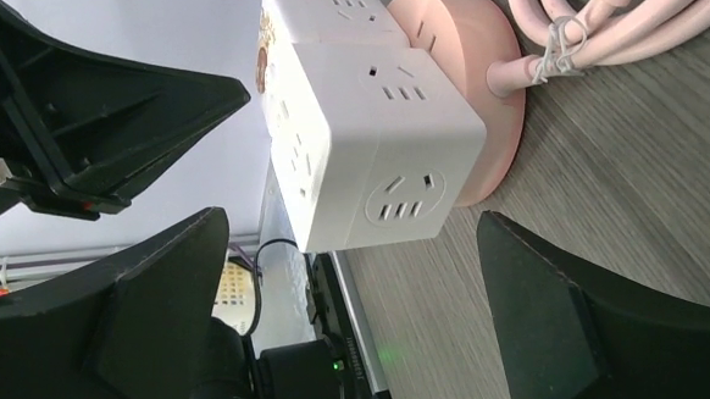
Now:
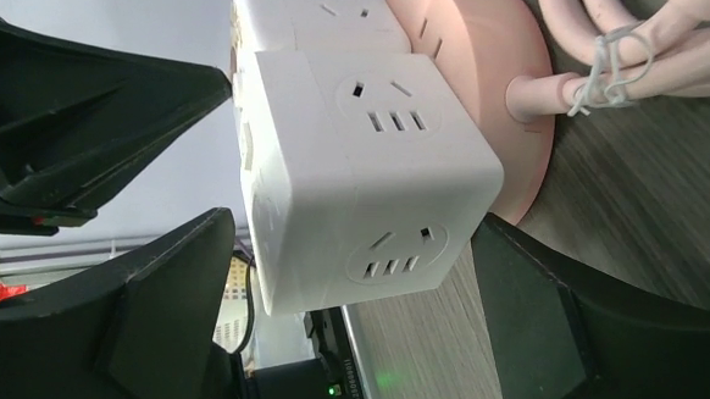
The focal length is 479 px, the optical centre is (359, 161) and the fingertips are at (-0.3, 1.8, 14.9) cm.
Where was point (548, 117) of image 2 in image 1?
[519, 93]
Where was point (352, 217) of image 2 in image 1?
[373, 162]
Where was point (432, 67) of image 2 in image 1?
[428, 57]
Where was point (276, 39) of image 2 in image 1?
[305, 35]
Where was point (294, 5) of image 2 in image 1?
[316, 11]
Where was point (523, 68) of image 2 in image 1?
[499, 56]
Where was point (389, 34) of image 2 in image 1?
[393, 34]
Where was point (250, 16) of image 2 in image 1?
[283, 18]
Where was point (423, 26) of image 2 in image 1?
[420, 27]
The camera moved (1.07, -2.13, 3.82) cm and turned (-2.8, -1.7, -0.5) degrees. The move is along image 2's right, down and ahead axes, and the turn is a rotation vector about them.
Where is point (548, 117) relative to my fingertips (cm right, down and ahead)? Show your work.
Same point in image 1: (519, 93)
Lens distortion: small
With the camera's turn undone = (519, 93) rotated by (2.8, 1.7, 0.5) degrees = (537, 70)
Disparity in y = 70 - 117 = -47 px
Pixels from centre = 70 - 161 = -91 px
Depth = (focal length * move down - pixels from centre * move ahead) / disparity = (479 * (-2.13) - (-91) * 3.82) / (-47) = (-1020.27 - (-347.62)) / (-47) = -672.65 / (-47) = 14.3 cm
Right of the camera = (x - centre x) * depth / focal length = (548 - 359) * 14.3 / 479 = 5.6 cm
Down from the camera = (y - centre y) * depth / focal length = (117 - 161) * 14.3 / 479 = -1.3 cm
From the fingertips = (right, down, depth) - fingertips = (5.6, -1.3, 14.3) - (-0.3, 1.8, 14.9) = (5.9, -3.1, -0.6) cm
Between the fingers? no
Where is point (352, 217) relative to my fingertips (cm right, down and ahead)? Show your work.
Same point in image 1: (373, 162)
Lens distortion: small
With the camera's turn undone = (373, 162) rotated by (2.8, 1.7, 0.5) degrees = (387, 139)
Disparity in y = 139 - 217 = -78 px
Pixels from centre = 139 - 161 = -22 px
Depth = (focal length * move down - pixels from centre * move ahead) / disparity = (479 * (-2.13) - (-22) * 3.82) / (-78) = (-1020.27 - (-84.04)) / (-78) = -936.23 / (-78) = 12.0 cm
Right of the camera = (x - centre x) * depth / focal length = (352 - 359) * 12.0 / 479 = -0.2 cm
Down from the camera = (y - centre y) * depth / focal length = (217 - 161) * 12.0 / 479 = 1.4 cm
From the fingertips = (right, down, depth) - fingertips = (-0.2, 1.4, 12.0) - (-0.3, 1.8, 14.9) = (0.1, -0.4, -2.9) cm
Between the fingers? no
